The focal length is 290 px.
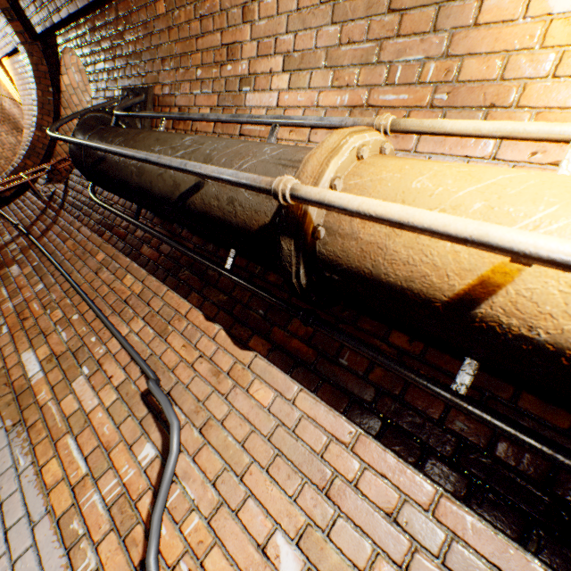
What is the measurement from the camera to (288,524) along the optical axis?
3.51 feet

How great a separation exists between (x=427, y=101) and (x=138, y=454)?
2115 mm

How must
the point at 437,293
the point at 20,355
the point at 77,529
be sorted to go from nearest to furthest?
the point at 437,293, the point at 77,529, the point at 20,355

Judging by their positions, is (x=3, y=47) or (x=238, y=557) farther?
(x=3, y=47)

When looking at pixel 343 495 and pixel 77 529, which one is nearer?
pixel 343 495

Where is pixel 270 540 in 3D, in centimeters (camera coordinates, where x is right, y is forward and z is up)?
(-5, 105, -94)

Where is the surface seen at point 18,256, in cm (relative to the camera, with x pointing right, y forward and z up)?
(-299, 320, 32)

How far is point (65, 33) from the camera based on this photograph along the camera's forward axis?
368 centimetres

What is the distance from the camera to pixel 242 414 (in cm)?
137

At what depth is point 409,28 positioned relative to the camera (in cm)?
125

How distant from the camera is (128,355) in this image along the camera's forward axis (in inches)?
71.7

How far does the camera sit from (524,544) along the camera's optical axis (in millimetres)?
850

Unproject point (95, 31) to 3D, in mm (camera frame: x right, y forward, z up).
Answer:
(-2092, 3150, 2801)

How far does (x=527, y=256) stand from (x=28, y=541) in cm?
204

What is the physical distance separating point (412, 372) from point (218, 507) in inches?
38.5

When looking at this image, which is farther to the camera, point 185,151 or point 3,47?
point 3,47

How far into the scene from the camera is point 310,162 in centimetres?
77

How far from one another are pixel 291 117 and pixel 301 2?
920mm

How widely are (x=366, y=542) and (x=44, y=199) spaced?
5.29 m

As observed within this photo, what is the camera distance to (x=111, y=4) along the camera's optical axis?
275cm

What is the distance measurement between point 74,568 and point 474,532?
1.49 m

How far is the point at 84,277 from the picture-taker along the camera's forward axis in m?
2.55

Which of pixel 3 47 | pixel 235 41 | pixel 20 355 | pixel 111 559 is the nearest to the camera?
pixel 111 559
